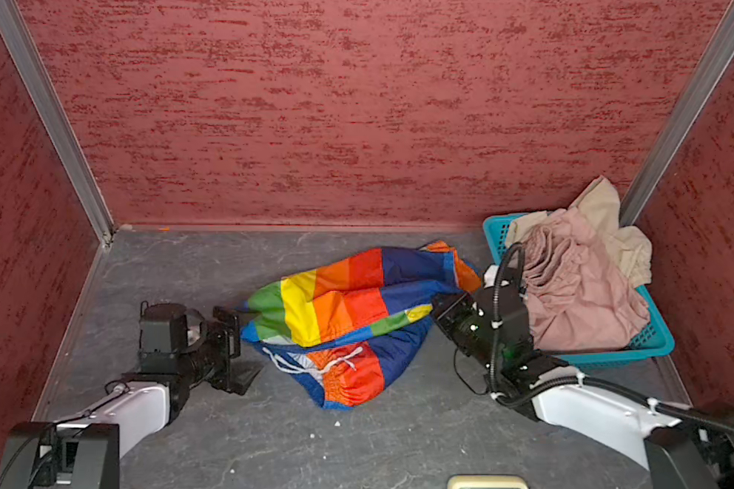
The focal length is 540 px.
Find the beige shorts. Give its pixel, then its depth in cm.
(600, 204), 113.2 cm
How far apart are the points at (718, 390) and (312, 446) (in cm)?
72.8
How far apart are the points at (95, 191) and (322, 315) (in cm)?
61.2
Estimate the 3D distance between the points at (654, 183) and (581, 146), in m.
0.194
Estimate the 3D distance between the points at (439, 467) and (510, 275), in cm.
34.3
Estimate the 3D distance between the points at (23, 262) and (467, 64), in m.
0.872
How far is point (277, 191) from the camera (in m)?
1.197
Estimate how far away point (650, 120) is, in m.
1.069
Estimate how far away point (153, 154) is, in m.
1.130
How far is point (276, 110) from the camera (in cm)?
103.3
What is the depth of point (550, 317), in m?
1.011
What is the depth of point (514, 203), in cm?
122.7
